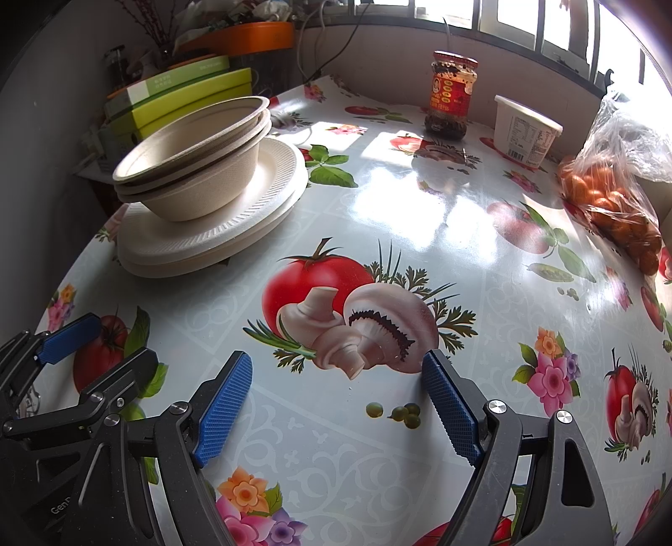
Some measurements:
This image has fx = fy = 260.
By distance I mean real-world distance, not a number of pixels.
d(the spot at (414, 233), the spot at (530, 137))	29 centimetres
sensor-to-spot at (377, 170) distance	23 centimetres
the spot at (320, 87) camera depth	40 centimetres
3D dist the spot at (332, 452) to the spot at (145, 397)	11 centimetres
the spot at (414, 233) depth (from camera)	18 centimetres
